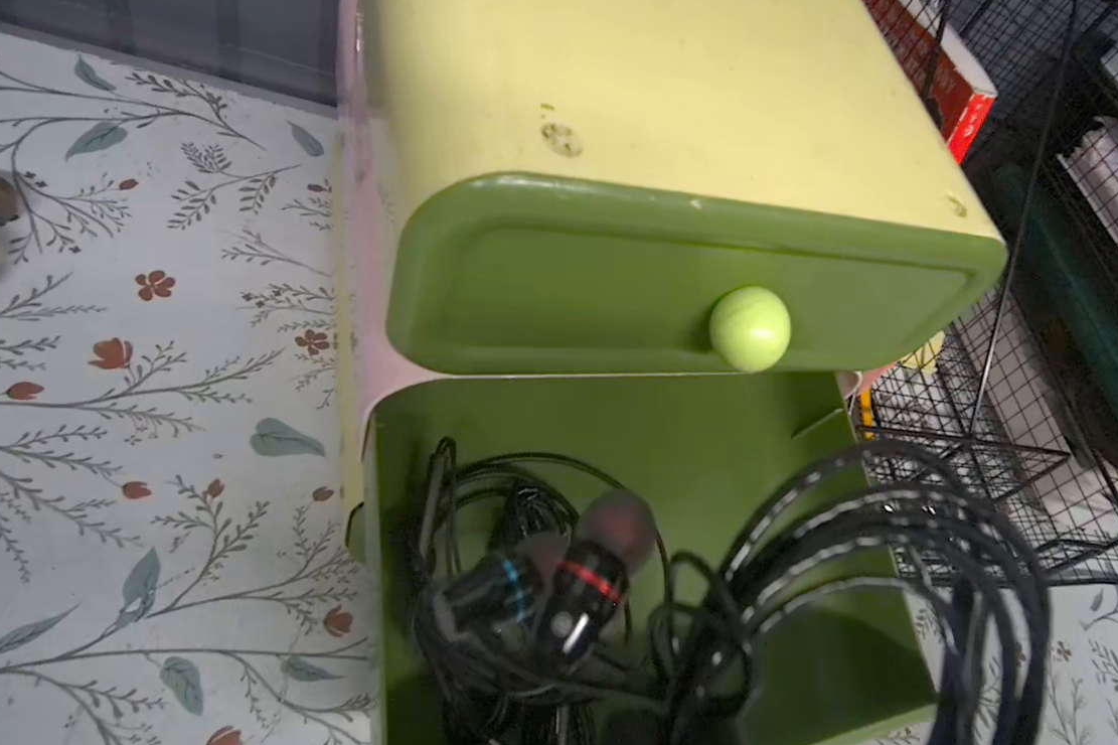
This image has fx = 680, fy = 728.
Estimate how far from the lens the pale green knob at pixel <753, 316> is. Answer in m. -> about 0.20 m
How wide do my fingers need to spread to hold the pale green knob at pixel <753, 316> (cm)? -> about 2 cm
